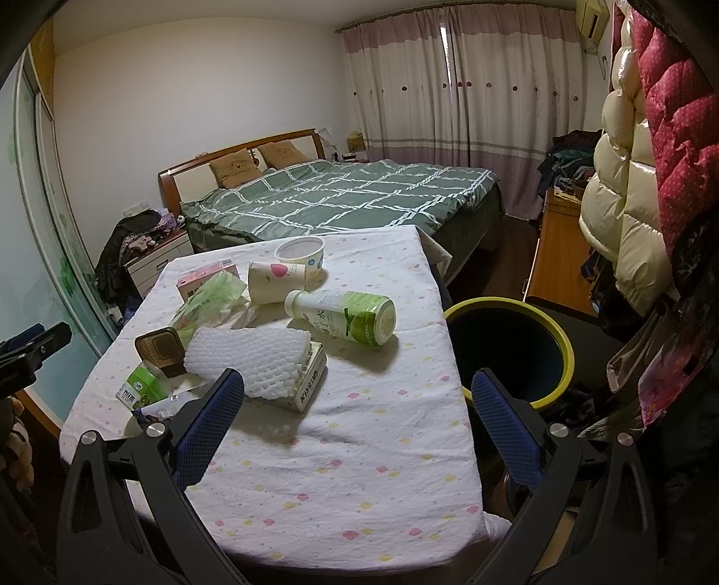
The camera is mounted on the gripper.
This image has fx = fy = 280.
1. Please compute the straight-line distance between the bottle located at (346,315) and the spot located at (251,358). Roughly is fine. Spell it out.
Eleven centimetres
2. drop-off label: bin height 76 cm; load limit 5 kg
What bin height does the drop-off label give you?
76 cm
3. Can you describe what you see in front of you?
I see a table with a spotted white cloth holding a bottle, paper cups, boxes and packaging, with a dark bin beside it and a bed and curtains behind.
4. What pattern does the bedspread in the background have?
It has white crisscrossing lines on a green background.
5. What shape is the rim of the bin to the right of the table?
The rim of the bin is round.
